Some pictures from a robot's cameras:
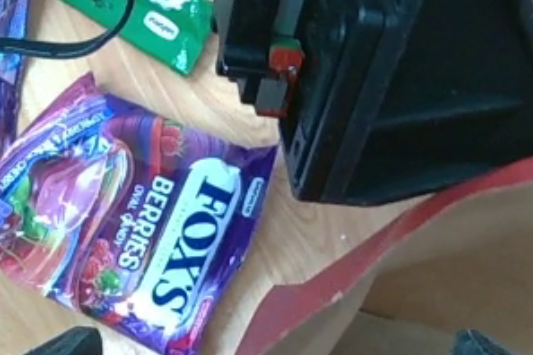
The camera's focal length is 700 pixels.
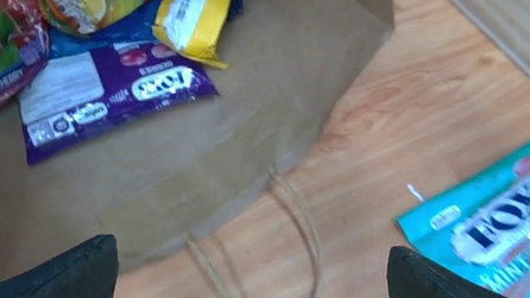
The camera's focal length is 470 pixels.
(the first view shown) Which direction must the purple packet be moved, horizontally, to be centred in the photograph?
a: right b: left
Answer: a: right
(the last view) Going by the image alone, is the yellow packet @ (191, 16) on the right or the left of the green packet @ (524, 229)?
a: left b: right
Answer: a: left
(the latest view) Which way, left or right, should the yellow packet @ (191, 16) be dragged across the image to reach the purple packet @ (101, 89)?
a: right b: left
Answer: b: left
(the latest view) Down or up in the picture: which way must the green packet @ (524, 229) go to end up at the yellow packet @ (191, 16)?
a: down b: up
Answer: b: up
